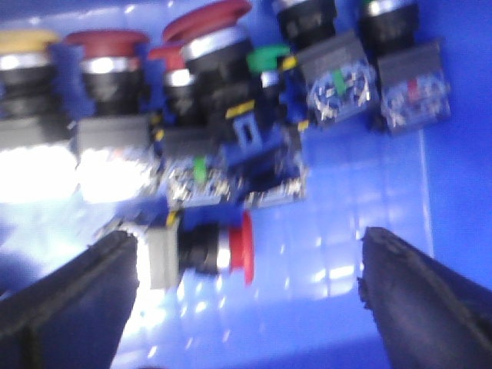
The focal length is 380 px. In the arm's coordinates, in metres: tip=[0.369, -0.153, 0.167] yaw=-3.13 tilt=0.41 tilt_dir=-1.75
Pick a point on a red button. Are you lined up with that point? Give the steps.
Red button: at (211, 249)
Spot straight below the gripper: (229, 242)
Gap right in the image ≈ -0.009 m
Gap up in the image ≈ -0.003 m
Image right, in the arm's axes = (cos(yaw), sin(yaw)) = (cos(-3.13), sin(-3.13)) = (-1.000, -0.012)
Image up, in the arm's axes = (-sin(yaw), cos(yaw)) = (0.012, -1.000)
Move = gap right · image right + gap up · image up = -0.009 · (-1.000, -0.012) + (-0.003) · (0.012, -1.000) = (0.009, 0.003) m
New position = tip + move = (0.369, -0.153) + (0.009, 0.003) = (0.378, -0.150) m
Length of the move = √(0.009² + 0.003²) = 0.009 m
Lined up (within 0.02 m)? 0.009 < 0.02, so yes
